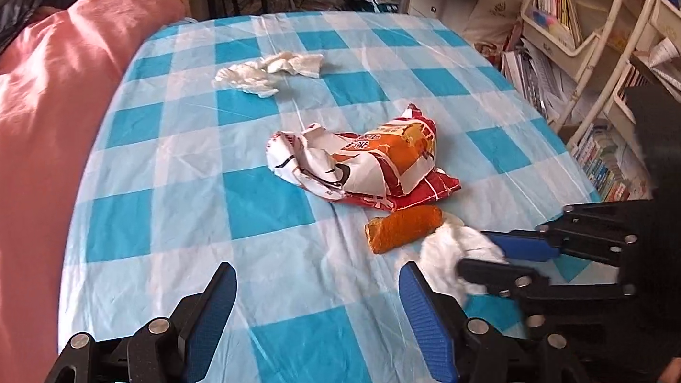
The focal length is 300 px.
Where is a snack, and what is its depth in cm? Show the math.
Position in the image: (390, 231)
Endpoints: (400, 210), (410, 242)
Apparent size = sqrt((410 - 400)^2 + (242 - 210)^2) = 34 px
Physical size ≈ 2.1 cm
Distance from the camera = focal length * physical size / apparent size = 300 * 2.1 / 34 = 18.5 cm
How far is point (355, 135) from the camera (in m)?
0.234
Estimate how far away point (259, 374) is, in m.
0.129
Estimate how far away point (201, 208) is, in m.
0.190
